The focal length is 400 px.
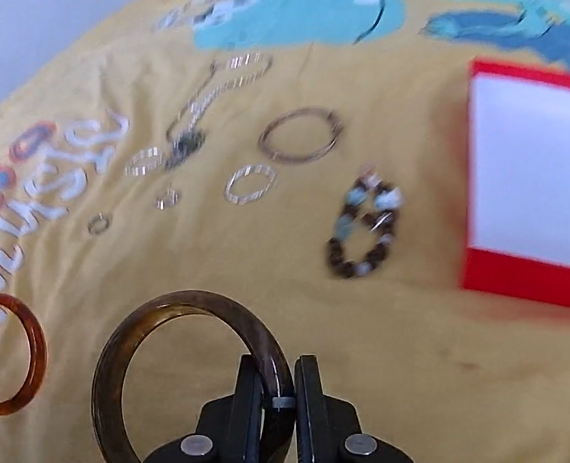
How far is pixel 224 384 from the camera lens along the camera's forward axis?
0.655ft

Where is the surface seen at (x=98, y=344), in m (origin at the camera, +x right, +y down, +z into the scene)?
(-0.121, 0.071, 0.231)

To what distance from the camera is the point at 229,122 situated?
37.5 centimetres

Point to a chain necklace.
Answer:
(214,95)

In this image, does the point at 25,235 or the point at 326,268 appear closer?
the point at 326,268

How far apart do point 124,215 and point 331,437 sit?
11.30 inches

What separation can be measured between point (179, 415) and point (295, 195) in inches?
6.64

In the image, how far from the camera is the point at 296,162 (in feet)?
1.029

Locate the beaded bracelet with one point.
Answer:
[363, 235]

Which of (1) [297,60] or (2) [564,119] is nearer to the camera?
(2) [564,119]

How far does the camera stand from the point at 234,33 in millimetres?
527

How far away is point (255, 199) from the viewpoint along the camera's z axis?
0.968ft

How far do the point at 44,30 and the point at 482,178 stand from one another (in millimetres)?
1949

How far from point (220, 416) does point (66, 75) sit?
75.9 cm

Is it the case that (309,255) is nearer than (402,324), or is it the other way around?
(402,324)

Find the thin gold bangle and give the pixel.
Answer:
[299, 135]

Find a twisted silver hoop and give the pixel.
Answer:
(251, 184)

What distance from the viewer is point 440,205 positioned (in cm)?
25.2

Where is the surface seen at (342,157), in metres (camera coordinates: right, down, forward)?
(0.044, -0.058, 0.304)

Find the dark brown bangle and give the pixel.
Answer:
[191,381]

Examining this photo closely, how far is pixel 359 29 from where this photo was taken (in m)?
0.453

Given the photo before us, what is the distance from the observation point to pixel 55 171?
392 mm
